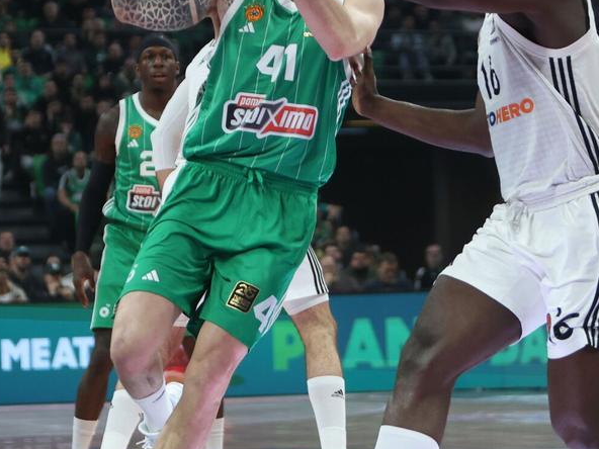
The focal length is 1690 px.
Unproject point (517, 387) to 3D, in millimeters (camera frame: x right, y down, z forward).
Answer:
(2529, 1896, 19580)

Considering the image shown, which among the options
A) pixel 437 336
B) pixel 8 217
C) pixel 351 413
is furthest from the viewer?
pixel 8 217

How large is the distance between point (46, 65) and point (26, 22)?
1.73 metres

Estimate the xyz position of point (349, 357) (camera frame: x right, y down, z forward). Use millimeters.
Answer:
(586, 1557, 19808)

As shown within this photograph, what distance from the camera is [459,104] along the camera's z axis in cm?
2584

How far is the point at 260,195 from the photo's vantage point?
596 cm

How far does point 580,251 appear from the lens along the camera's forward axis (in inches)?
214

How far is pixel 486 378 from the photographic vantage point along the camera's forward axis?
64.8ft

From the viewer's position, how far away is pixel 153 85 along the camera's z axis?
891 cm

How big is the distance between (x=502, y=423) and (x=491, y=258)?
347 inches

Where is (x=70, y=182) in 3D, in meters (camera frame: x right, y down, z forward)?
(-2.89, -0.53, 21.45)

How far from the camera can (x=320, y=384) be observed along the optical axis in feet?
26.2

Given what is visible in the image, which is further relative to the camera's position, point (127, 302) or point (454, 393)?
point (454, 393)

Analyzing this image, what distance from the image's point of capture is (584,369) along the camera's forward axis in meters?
5.41

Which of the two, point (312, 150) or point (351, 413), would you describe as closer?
point (312, 150)

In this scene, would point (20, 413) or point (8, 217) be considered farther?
point (8, 217)

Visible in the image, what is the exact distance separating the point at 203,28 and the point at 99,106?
297 centimetres

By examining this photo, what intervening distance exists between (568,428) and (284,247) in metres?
1.18

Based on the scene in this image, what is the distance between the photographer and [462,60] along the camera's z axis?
27037 mm

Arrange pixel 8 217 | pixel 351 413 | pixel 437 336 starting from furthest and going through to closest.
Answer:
pixel 8 217, pixel 351 413, pixel 437 336

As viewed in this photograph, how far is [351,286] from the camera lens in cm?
2046

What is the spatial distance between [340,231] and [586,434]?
1619 cm

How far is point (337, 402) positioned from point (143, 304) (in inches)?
93.9
